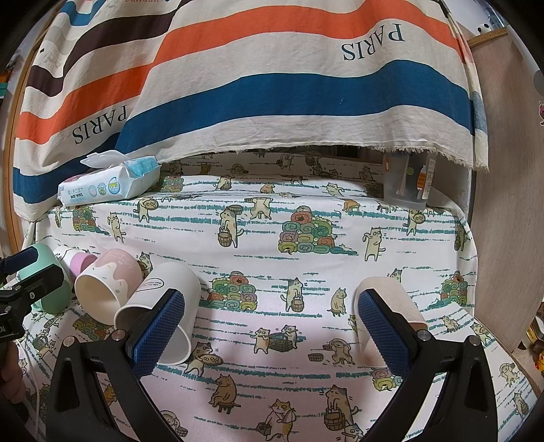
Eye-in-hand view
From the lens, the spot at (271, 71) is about 9.0 inches away.
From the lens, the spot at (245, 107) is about 10.0 inches away.
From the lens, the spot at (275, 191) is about 12.7 inches away.
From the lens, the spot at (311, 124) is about 10.4 inches away.
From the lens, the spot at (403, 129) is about 7.2 inches away.
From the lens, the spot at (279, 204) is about 10.1 inches away.
